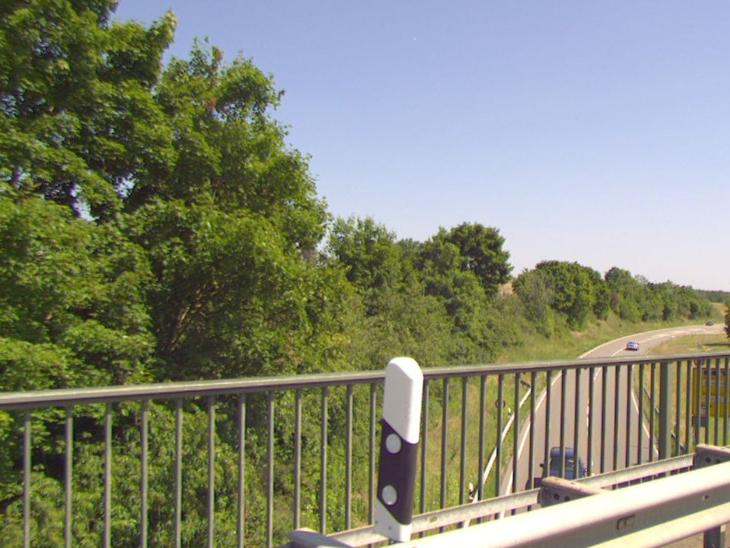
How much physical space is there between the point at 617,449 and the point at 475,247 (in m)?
31.0

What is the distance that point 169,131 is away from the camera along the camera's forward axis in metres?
16.8

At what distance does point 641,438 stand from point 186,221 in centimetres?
3819

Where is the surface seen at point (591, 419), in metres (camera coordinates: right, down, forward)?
(15.80, 9.74, 52.60)

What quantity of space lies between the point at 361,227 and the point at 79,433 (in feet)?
77.3

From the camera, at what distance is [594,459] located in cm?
3928

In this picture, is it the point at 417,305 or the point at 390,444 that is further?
the point at 417,305

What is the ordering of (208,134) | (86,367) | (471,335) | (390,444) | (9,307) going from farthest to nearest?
(471,335) → (390,444) → (208,134) → (86,367) → (9,307)

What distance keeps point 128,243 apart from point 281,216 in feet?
11.2

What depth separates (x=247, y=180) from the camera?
58.1ft

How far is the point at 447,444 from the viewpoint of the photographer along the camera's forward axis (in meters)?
39.5

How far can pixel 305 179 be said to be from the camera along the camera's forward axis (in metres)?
19.3

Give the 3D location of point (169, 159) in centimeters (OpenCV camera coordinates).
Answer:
(-409, -229, 1667)

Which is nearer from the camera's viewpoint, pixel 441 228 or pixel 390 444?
pixel 390 444

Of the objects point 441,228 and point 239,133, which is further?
point 441,228

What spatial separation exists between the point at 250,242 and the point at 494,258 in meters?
58.5

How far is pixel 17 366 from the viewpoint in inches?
420

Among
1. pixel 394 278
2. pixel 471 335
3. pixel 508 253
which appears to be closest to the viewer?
pixel 394 278

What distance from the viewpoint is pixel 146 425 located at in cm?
1342

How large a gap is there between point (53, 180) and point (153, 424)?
6.15m

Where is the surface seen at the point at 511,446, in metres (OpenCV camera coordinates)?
(8.08, 9.07, 41.49)

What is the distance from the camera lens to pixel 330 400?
2321 cm

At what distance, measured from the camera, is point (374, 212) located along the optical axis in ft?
134
